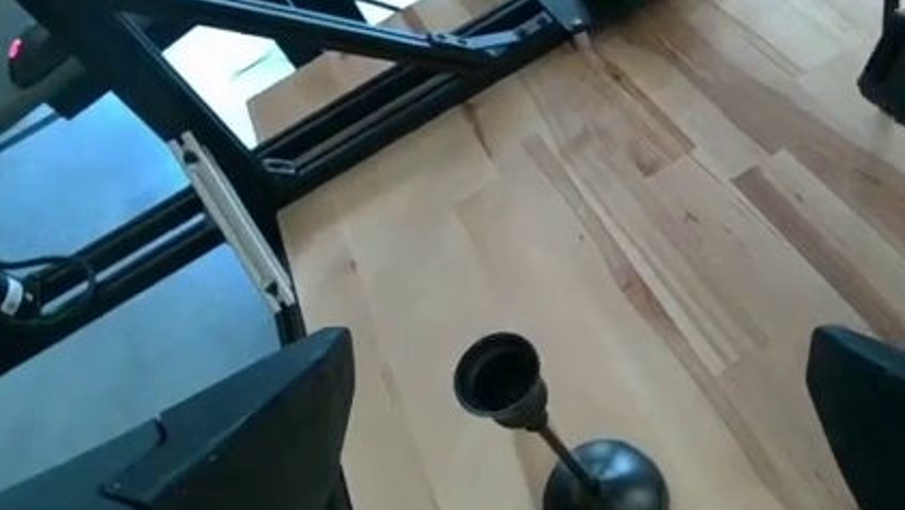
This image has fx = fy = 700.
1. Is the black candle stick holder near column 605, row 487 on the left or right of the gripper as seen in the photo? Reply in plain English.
The side of the gripper that the black candle stick holder near column 605, row 487 is on is the right.
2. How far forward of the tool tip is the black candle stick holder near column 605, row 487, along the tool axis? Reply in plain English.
To be level with the black candle stick holder near column 605, row 487, the gripper must still advance 197 millimeters.
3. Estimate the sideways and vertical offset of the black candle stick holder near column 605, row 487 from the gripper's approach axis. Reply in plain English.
In the tool frame, pointing the fingers straight at the black candle stick holder near column 605, row 487 calls for a shift of 28 millimeters to the right and 197 millimeters down.
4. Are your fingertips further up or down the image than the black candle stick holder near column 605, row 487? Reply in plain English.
In the image, the fingertips appear further up.
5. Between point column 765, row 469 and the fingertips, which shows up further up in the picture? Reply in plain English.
In the picture, the fingertips appear further up.
